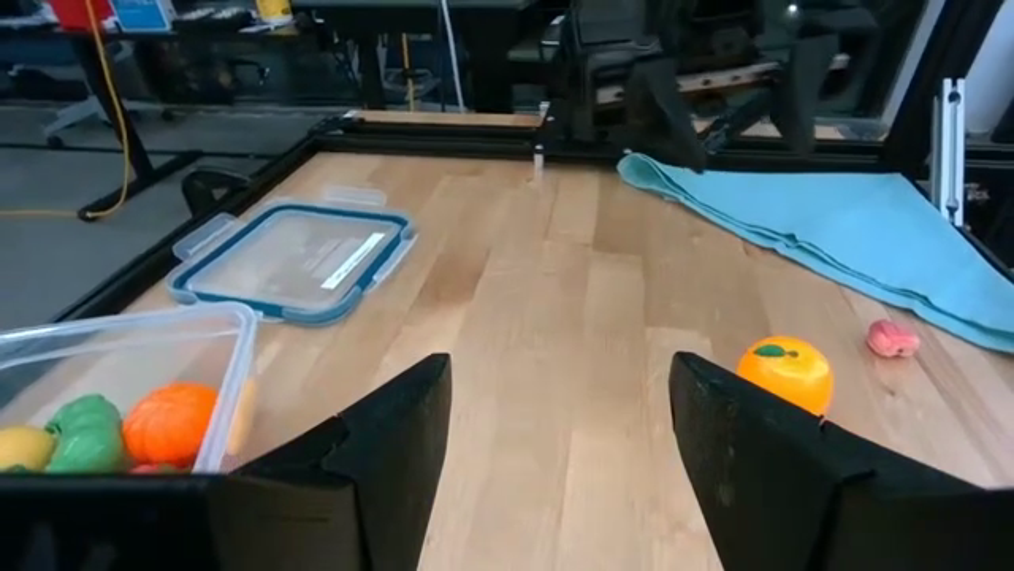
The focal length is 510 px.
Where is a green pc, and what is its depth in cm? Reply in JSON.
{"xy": [83, 429], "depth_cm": 27.3}
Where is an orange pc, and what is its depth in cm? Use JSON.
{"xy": [171, 427], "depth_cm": 28.7}
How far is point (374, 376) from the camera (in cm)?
36.0
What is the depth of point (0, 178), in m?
2.738
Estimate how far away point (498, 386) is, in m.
0.350
